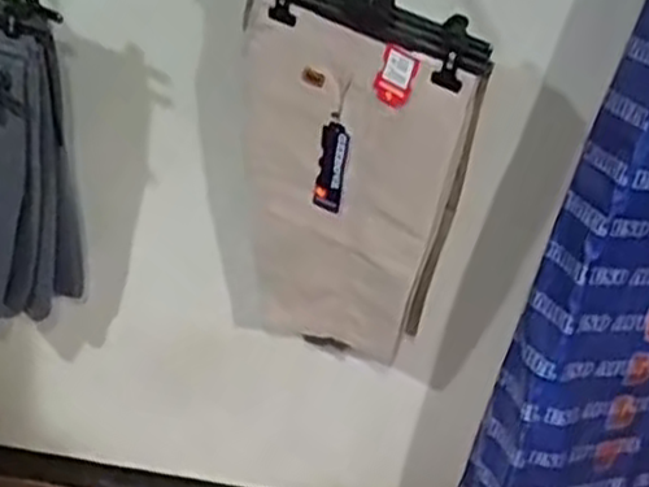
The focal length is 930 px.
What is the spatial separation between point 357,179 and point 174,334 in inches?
22.06

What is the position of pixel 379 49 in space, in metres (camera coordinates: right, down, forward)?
(0.071, -0.246, 1.184)

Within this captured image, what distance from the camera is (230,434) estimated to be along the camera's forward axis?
1.754 metres

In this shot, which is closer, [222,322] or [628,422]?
[628,422]

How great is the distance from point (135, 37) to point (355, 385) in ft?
2.293

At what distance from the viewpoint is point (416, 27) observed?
45.83 inches

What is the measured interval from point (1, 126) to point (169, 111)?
0.321 metres

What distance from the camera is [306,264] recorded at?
143.0 cm

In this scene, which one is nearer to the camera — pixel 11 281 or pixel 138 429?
pixel 11 281

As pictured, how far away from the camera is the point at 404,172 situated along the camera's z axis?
1.277 meters

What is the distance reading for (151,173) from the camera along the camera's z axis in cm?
154.2

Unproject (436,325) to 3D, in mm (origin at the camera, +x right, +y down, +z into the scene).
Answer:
(187, 136, 1547)

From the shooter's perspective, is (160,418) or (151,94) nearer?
(151,94)

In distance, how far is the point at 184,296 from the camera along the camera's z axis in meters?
1.642

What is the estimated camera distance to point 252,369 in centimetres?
169.2

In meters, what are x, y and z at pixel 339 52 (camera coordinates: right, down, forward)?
(0.020, -0.248, 1.212)

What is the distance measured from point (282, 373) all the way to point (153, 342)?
23.9 cm

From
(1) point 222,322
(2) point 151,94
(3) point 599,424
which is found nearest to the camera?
(3) point 599,424

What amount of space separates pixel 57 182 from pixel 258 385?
1.824ft

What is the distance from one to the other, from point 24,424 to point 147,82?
71.7 cm

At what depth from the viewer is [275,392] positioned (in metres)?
1.708

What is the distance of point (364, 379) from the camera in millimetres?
1646

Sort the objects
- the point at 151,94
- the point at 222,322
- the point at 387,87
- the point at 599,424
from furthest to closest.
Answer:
the point at 222,322
the point at 151,94
the point at 599,424
the point at 387,87
